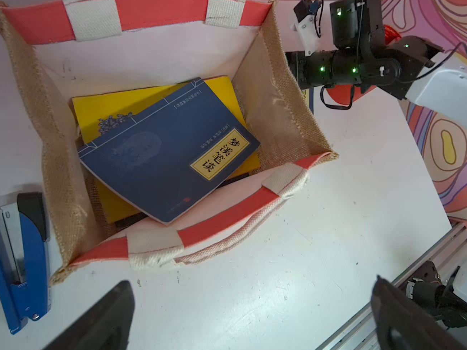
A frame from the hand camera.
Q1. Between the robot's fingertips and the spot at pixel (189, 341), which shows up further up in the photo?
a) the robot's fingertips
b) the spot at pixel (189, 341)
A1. a)

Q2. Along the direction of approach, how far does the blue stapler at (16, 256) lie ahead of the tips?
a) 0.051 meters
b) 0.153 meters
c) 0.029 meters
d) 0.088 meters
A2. b)

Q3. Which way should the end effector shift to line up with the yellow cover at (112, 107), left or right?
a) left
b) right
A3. a)

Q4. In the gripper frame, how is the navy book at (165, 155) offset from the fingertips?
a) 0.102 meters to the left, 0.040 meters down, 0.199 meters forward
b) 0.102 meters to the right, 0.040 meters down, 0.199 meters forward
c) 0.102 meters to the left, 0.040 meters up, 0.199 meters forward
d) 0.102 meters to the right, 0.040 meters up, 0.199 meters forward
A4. a)

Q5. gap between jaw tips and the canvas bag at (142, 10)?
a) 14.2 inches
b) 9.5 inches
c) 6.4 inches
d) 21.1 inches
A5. b)

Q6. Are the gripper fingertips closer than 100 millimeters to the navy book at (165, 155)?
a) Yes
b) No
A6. b)

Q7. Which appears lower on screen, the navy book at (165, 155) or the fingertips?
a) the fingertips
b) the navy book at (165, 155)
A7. a)

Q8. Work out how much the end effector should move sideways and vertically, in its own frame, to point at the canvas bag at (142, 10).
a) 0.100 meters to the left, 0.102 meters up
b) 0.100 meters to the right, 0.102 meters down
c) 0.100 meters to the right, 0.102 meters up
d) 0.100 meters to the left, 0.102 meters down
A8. a)

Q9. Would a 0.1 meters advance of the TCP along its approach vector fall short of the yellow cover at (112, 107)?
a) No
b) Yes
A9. b)

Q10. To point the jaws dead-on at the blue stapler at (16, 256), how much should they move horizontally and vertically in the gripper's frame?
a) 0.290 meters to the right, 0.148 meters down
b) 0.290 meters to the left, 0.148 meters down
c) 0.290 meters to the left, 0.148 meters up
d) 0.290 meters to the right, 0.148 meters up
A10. b)

